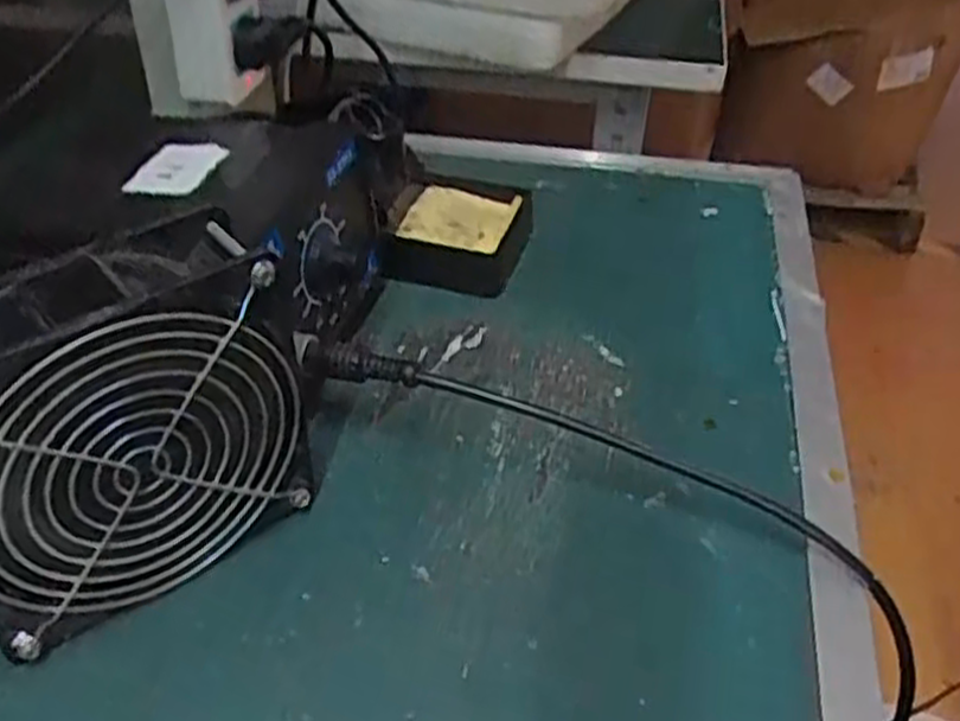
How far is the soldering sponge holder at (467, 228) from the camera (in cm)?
48.1
